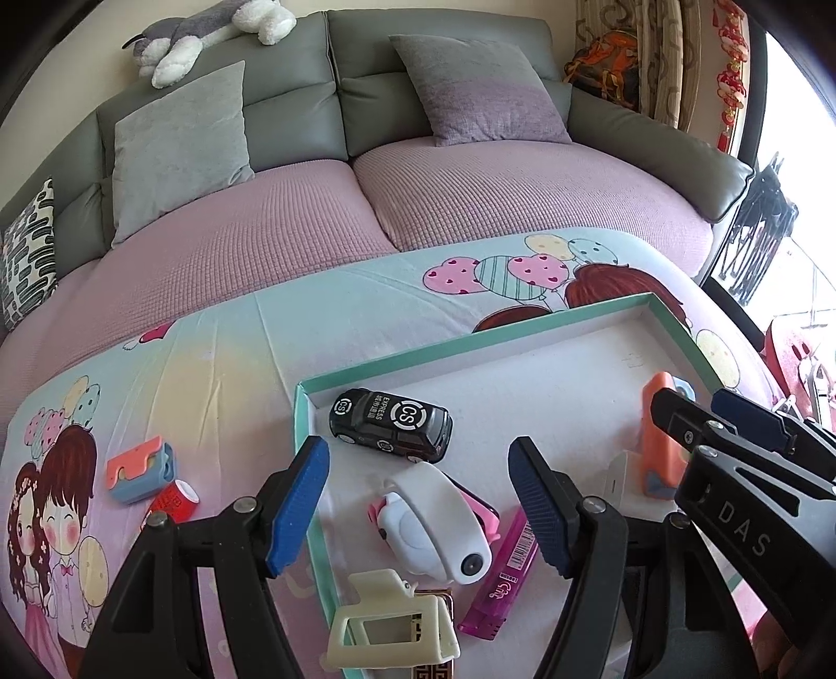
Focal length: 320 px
The span of the black toy car from edge to edge is 1.3 inches.
Given the red cylinder and the pink lighter, the farther one from the lens is the red cylinder.
Looking at the grey sofa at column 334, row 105 and the black toy car, what sits nearer the lens is the black toy car.
The overall length of the black toy car works out to 2.9 inches.
